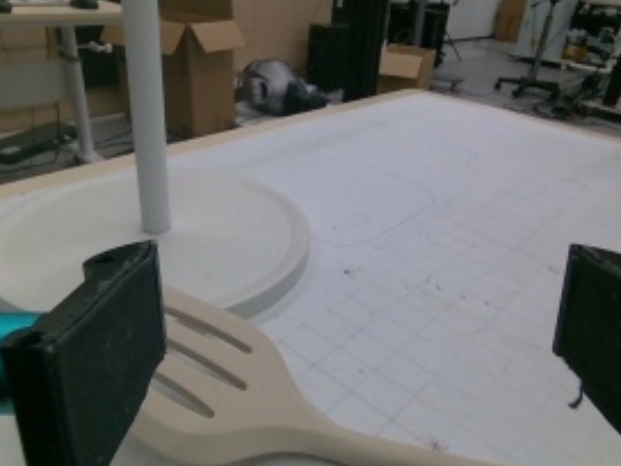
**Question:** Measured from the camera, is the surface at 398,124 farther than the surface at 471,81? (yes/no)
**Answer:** no

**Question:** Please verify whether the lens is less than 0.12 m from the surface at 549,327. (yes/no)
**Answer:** no

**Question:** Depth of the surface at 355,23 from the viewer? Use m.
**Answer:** roughly 1.491 m

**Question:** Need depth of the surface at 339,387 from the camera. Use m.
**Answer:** roughly 0.237 m

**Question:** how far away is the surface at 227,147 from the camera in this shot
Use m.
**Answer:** roughly 0.511 m

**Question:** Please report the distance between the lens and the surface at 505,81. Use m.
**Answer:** roughly 3.646 m

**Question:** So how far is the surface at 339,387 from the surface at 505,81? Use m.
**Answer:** roughly 3.879 m

